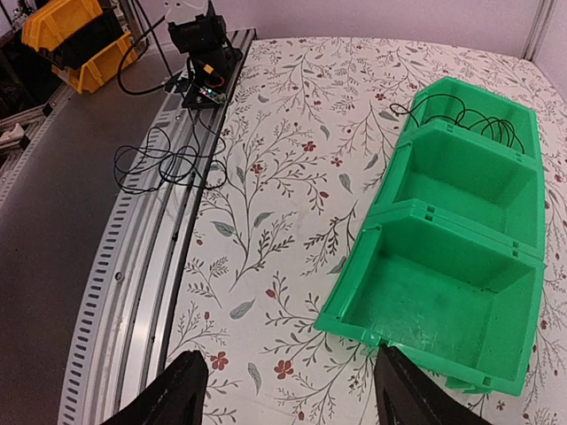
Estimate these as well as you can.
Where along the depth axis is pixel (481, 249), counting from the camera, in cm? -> 22.1
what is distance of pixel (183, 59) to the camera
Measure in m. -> 0.589
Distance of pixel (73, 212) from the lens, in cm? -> 38.4
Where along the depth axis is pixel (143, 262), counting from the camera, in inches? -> 13.0
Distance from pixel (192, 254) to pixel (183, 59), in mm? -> 479
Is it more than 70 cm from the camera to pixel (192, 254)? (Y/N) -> N
